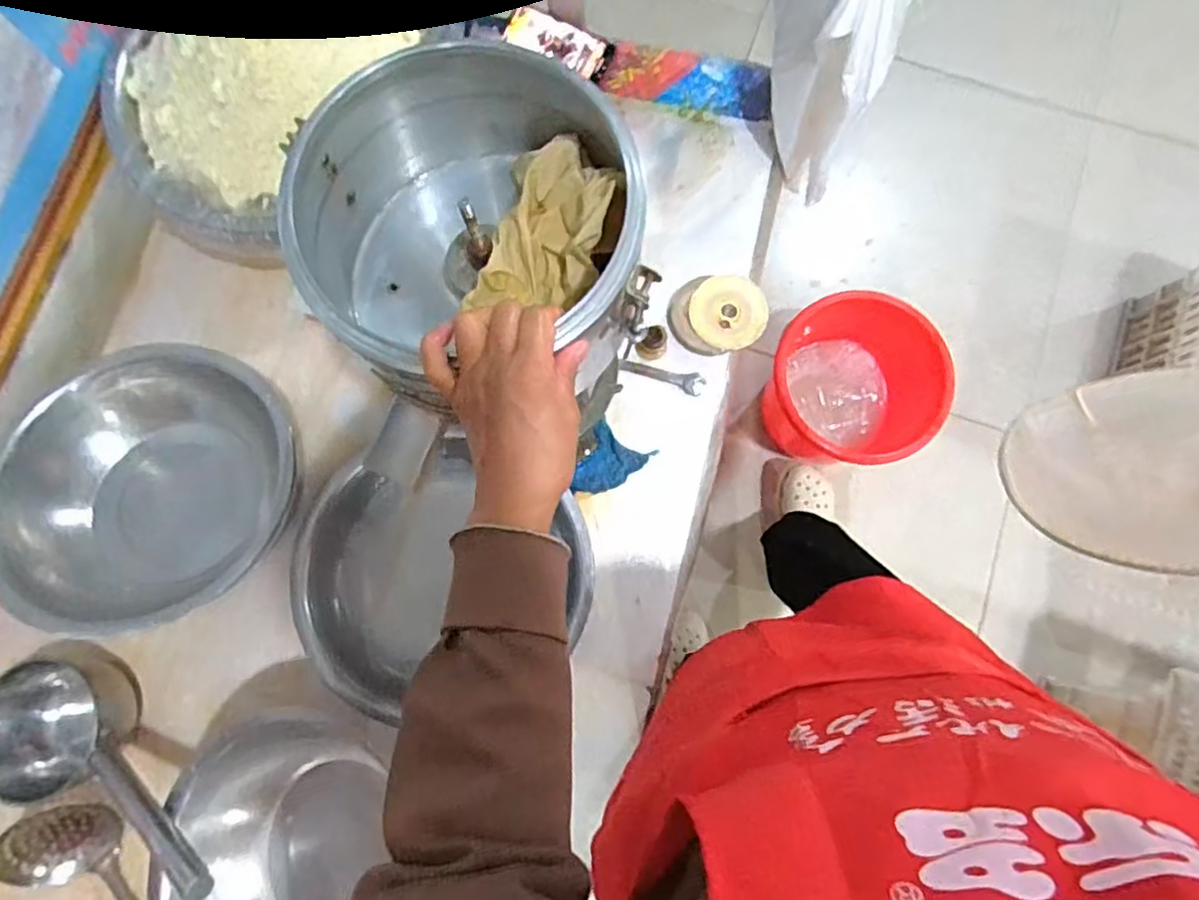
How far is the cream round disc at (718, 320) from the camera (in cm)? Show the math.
Endpoints: (667, 315), (769, 315)
True size: about 13.1 cm
Size in the image = 769 - 667 = 102 px
Focal length: about 660 px
Depth = focal length * true size / size in the image = 660 * 13.1 / 102 = 84.8 cm
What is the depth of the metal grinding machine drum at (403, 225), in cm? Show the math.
Endpoints: (447, 41), (447, 412)
True size: about 28.4 cm
Size in the image = 412 - 41 = 371 px
Depth = focal length * true size / size in the image = 660 * 28.4 / 371 = 50.5 cm
